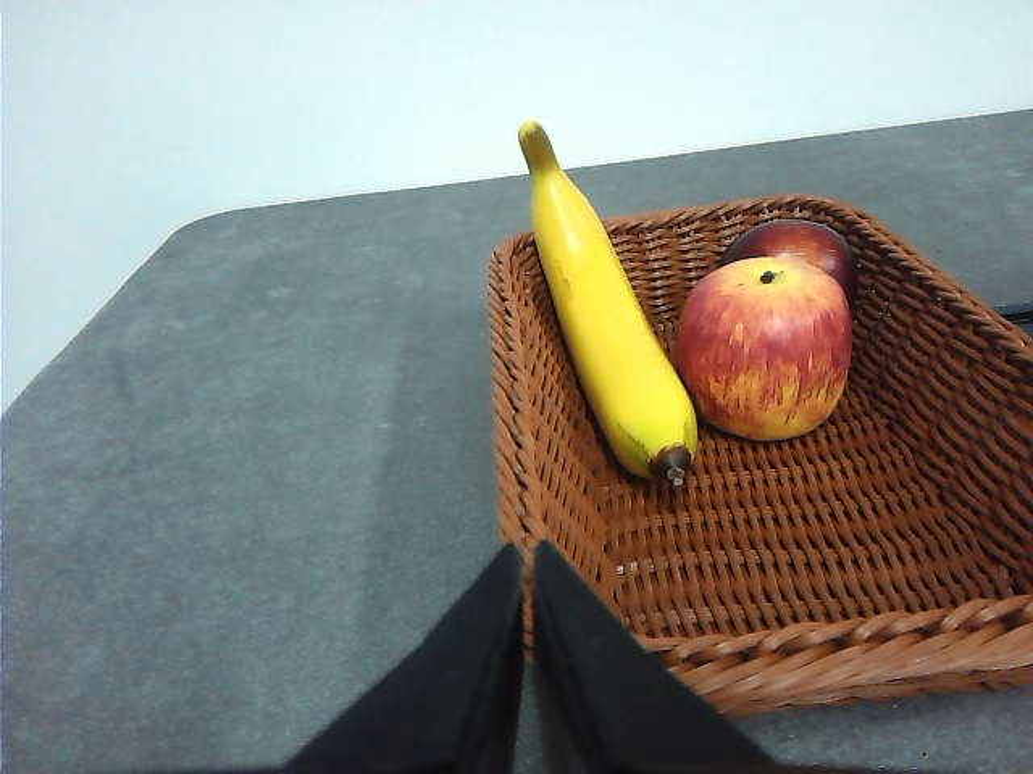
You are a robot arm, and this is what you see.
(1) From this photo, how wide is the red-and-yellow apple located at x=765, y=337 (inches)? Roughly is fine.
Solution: Around 3 inches across.
